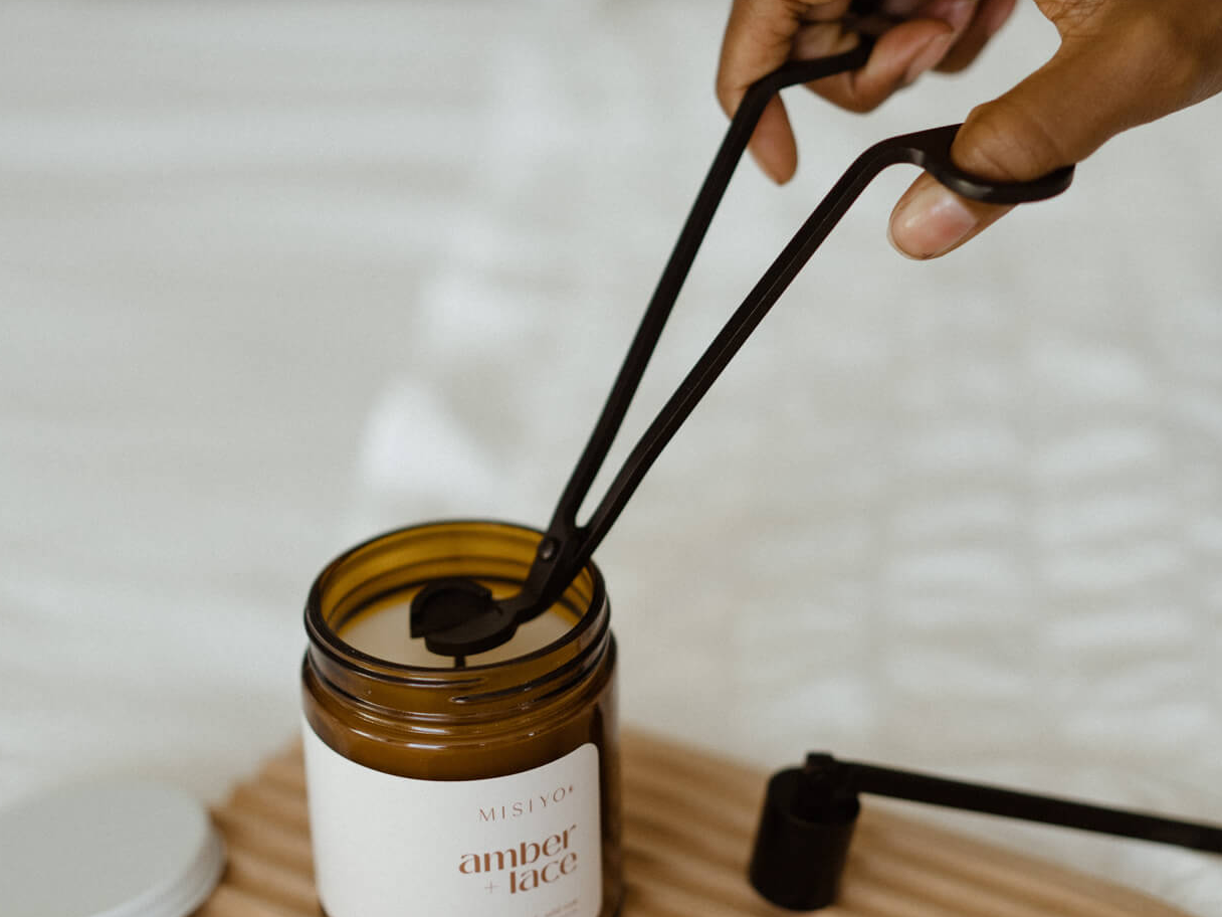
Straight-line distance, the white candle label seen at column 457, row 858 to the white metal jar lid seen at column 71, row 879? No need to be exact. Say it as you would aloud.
Five inches.
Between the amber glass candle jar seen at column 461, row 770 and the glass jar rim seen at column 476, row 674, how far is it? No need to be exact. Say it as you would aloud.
One inch.
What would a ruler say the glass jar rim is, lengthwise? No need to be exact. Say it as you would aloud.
Three inches.
